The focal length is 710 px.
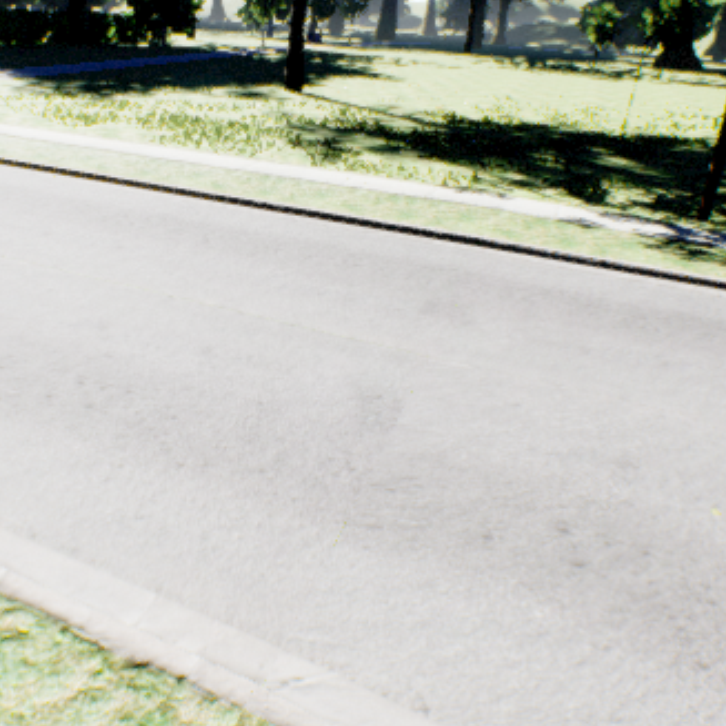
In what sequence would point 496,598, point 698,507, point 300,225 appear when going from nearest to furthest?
point 496,598
point 698,507
point 300,225

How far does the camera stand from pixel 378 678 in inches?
166

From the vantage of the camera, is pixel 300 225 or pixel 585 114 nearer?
pixel 300 225

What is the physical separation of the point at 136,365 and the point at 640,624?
4.56m

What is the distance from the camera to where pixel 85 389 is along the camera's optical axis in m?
6.32

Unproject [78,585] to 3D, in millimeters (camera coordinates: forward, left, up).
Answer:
(4410, 1775, -1341)

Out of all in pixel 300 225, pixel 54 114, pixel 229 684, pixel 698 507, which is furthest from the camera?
pixel 54 114

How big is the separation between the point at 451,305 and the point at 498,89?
30719 mm

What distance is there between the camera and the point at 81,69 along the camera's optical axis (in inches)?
1252

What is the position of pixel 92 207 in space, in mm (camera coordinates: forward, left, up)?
(11370, 4665, 2670)

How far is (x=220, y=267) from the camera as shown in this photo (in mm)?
9449

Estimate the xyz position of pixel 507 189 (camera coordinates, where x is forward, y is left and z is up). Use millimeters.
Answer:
(15348, -2957, 3770)

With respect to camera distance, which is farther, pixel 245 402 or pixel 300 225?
pixel 300 225

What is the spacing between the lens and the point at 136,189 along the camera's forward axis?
12.7 meters

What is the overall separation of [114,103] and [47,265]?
16131 millimetres

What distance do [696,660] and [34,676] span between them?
3.65 m

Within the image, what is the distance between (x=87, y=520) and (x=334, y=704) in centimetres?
204

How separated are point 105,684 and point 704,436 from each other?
17.9 ft

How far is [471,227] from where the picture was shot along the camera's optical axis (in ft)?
39.6

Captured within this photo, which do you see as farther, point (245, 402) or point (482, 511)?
point (245, 402)

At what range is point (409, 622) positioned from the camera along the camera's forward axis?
4.60 metres

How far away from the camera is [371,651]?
4369mm

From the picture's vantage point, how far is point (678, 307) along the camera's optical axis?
9936 mm
